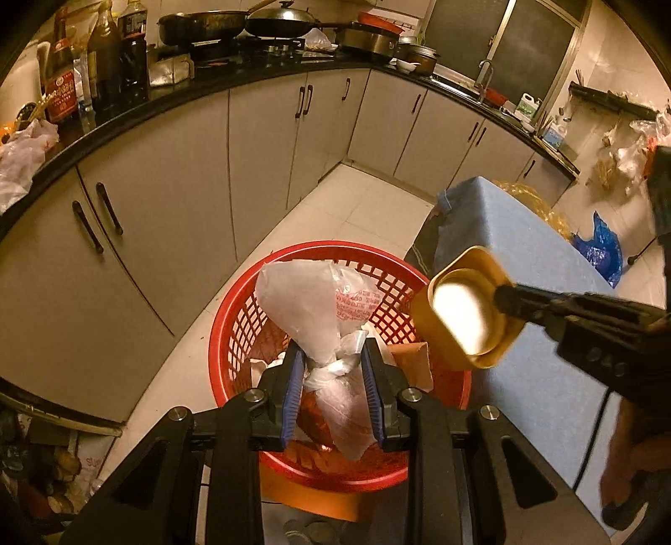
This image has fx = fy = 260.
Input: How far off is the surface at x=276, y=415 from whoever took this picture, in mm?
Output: 68 mm
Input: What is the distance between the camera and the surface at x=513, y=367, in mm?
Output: 204 mm
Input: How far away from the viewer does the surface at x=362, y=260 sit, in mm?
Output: 246 mm
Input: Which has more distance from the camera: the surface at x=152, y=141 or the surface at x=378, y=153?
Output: The surface at x=378, y=153
